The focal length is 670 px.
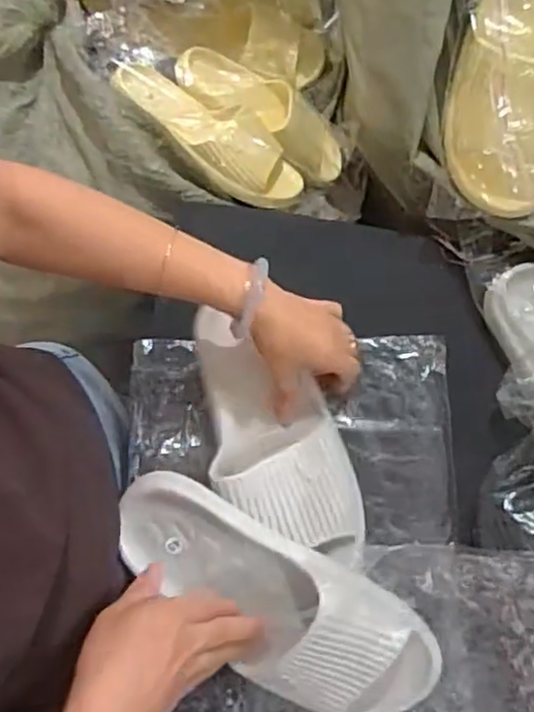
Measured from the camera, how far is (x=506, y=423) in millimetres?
613

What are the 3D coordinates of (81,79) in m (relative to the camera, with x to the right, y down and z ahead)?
(-0.194, -0.291, 0.699)

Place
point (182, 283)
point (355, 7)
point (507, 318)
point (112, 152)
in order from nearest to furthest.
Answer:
point (182, 283) < point (507, 318) < point (112, 152) < point (355, 7)

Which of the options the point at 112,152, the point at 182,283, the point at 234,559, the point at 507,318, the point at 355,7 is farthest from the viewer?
the point at 355,7

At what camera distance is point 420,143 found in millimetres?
598

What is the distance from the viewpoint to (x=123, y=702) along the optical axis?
1.391ft

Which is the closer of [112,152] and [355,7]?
[112,152]

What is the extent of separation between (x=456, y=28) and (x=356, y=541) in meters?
0.44

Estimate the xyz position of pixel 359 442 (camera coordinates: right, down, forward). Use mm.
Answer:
(85, 78, 618)

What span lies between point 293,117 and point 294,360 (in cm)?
39.4

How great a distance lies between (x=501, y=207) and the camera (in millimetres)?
605

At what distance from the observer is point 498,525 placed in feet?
1.84

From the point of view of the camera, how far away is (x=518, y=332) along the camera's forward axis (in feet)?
1.98

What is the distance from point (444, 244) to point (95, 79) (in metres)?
0.40

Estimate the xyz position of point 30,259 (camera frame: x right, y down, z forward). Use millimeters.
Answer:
(-156, -64, 449)

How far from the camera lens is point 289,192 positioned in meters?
0.81

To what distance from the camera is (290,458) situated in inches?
22.23

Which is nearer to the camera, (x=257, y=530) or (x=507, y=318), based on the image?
(x=257, y=530)

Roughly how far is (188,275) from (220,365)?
0.13 m

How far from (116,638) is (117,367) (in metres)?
0.49

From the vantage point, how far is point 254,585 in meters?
0.55

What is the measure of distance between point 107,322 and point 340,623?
479mm

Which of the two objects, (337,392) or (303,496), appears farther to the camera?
(337,392)
